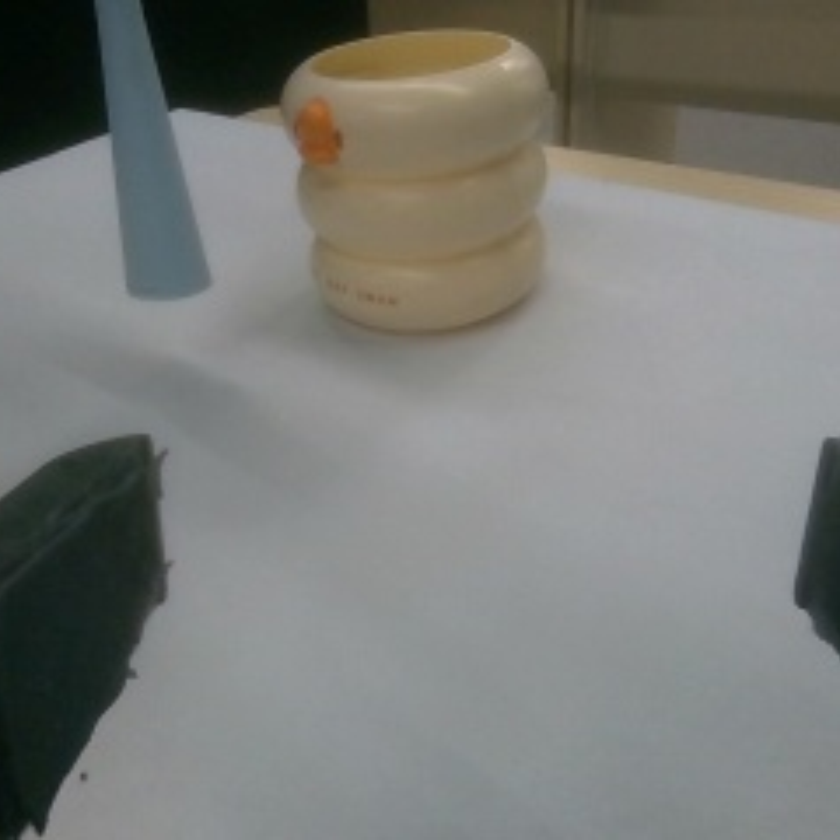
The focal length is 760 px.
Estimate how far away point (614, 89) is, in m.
1.72
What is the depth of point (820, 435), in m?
0.25
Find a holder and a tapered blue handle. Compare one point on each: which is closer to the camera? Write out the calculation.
Holder: at (421, 173), depth ≈ 27.5 cm
Tapered blue handle: at (148, 166), depth ≈ 24.9 cm
Depths: 24.9 < 27.5
Answer: tapered blue handle
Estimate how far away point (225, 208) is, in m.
0.45
